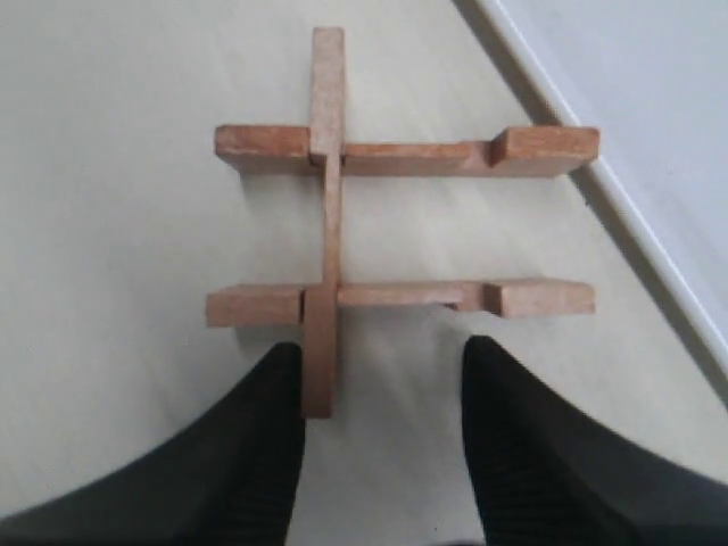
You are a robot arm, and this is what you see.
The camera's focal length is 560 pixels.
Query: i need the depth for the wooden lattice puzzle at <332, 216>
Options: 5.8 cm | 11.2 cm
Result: 11.2 cm
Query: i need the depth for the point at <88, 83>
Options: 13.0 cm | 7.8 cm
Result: 13.0 cm
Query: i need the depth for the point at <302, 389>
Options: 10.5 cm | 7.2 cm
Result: 10.5 cm
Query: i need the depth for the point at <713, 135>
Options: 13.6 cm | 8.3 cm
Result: 13.6 cm
